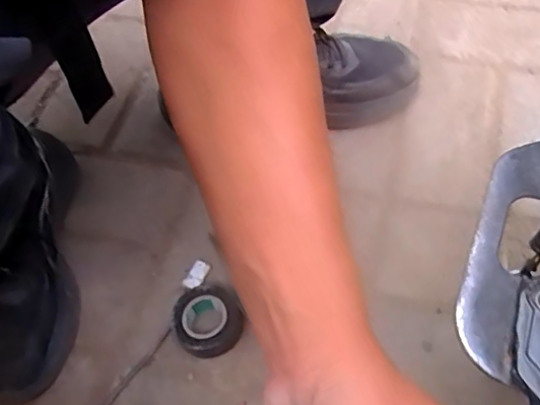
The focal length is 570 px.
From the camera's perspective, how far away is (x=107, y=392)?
1.655 ft

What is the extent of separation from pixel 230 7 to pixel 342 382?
18.6 centimetres

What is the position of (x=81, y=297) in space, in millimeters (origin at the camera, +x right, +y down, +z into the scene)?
(-172, 88, 545)

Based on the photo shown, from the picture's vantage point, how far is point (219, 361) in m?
0.510

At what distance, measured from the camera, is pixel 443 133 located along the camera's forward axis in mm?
608

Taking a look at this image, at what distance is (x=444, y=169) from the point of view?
582 millimetres

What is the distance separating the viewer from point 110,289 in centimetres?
54.9

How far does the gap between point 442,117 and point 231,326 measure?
32.3cm

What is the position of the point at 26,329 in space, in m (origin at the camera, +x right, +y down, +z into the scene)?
(-0.199, 0.104, 0.493)

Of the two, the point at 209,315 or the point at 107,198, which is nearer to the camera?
the point at 209,315

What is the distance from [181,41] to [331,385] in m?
0.185

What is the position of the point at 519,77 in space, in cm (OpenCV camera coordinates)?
(28.0, -14.0, 62.4)

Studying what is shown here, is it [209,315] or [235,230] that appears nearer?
[235,230]

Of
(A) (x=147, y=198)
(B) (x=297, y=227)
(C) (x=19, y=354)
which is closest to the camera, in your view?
(B) (x=297, y=227)

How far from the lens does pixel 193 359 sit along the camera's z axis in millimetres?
511

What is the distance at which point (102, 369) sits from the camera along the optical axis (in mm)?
506

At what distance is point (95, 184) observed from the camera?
620 mm

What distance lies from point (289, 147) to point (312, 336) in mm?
89

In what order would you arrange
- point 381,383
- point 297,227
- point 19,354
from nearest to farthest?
point 381,383 → point 297,227 → point 19,354

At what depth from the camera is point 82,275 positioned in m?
0.557

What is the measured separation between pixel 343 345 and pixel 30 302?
35.0cm

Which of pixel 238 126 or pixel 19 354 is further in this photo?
pixel 19 354

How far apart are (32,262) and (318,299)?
33.8 centimetres
